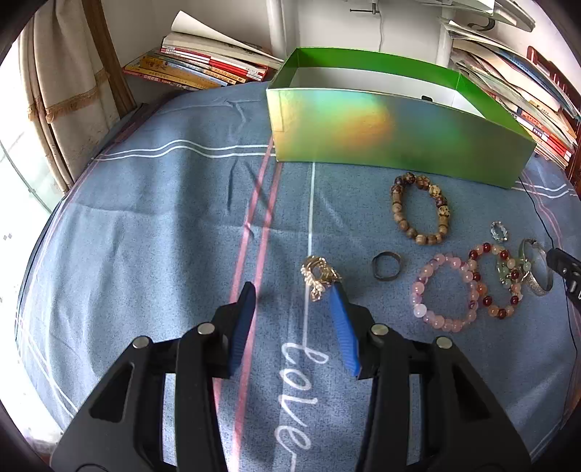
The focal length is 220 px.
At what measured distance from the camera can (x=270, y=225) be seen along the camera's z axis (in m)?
0.159

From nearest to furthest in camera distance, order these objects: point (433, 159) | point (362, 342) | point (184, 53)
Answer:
point (362, 342) < point (433, 159) < point (184, 53)

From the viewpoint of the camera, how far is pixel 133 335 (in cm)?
11.6

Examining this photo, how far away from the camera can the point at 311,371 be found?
10.2cm

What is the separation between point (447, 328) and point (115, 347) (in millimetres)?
226

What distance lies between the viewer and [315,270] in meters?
0.133

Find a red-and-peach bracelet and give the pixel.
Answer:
[498,281]

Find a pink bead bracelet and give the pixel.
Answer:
[445, 292]

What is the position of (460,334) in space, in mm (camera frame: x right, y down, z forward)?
(109, 66, 100)

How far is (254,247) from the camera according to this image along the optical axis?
150mm

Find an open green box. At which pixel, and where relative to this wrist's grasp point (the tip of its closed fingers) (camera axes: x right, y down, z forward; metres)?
[392, 138], offset (0.083, -0.109, 0.026)

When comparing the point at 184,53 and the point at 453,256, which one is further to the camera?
the point at 184,53

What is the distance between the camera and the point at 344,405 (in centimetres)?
8.9

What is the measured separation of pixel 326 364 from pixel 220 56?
1.421ft

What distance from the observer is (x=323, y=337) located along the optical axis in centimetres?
11.2

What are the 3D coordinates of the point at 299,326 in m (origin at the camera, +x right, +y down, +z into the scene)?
(0.005, 0.054, 0.118)

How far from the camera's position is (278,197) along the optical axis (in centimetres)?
17.4

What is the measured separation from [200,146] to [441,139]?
243 millimetres

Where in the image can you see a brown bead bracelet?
(421, 208)

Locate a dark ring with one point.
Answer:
(386, 265)

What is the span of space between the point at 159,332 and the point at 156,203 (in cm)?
12.3

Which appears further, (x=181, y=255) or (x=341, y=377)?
(x=181, y=255)

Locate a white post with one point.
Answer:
(279,25)
